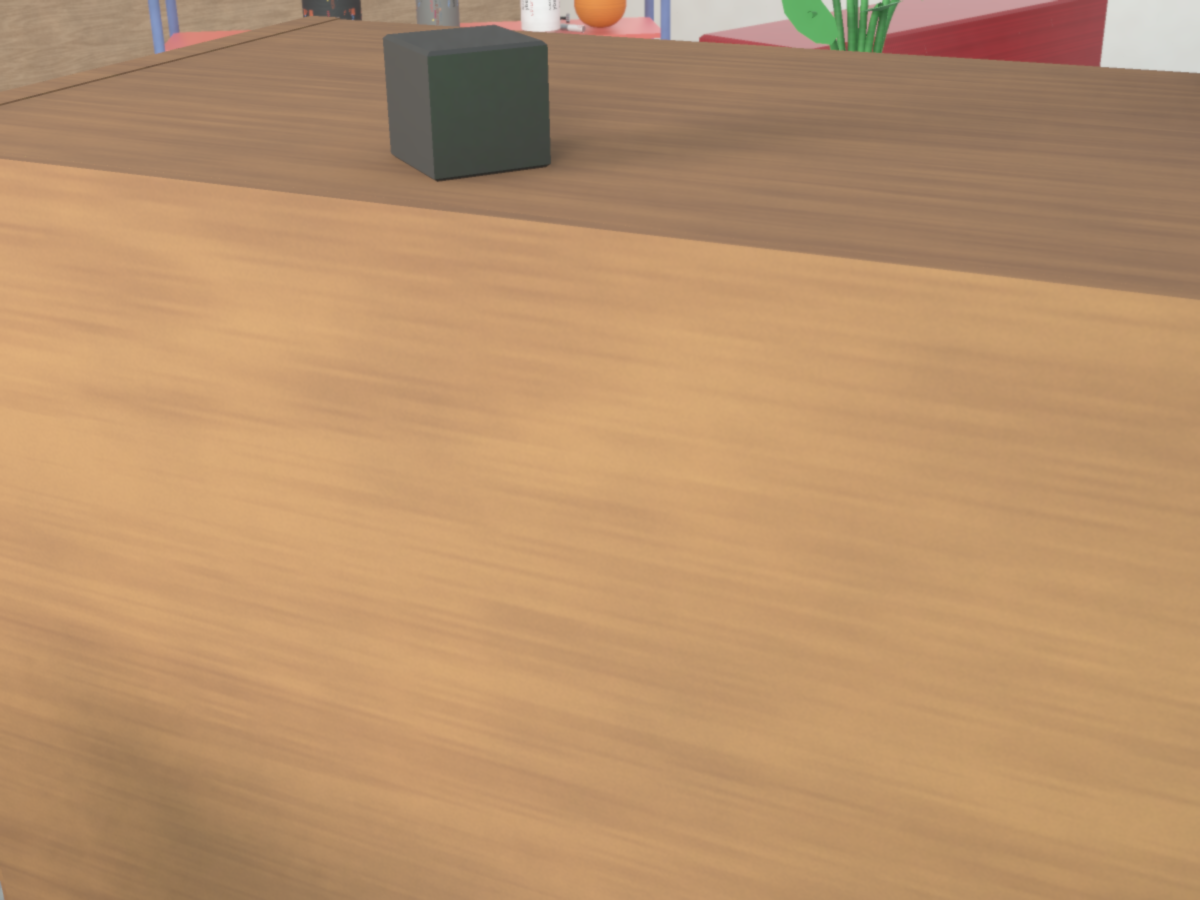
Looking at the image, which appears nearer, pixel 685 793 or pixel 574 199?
pixel 574 199

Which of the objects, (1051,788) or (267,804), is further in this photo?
(267,804)

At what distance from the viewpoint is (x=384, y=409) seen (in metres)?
0.320

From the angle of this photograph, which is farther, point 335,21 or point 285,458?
point 335,21

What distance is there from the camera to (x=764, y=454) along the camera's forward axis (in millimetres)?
285

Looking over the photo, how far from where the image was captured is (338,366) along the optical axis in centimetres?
32.1

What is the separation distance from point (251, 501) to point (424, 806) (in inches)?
3.28

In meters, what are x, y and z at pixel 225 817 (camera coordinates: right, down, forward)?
(-0.097, 0.095, 0.395)

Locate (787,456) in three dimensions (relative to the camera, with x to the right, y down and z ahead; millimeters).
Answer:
(35, 1, 283)

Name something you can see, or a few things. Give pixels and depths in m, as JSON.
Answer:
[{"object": "block", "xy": [468, 101], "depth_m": 0.311}]

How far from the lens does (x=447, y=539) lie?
1.071 feet

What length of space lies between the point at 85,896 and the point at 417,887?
0.122 metres

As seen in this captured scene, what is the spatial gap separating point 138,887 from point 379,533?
0.519 feet

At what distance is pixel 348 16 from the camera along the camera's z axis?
2.321 m

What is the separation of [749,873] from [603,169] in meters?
0.154

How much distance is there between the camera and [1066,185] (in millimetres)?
306

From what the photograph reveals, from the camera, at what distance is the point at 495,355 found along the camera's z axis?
303mm

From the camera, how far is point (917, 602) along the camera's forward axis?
28.3cm
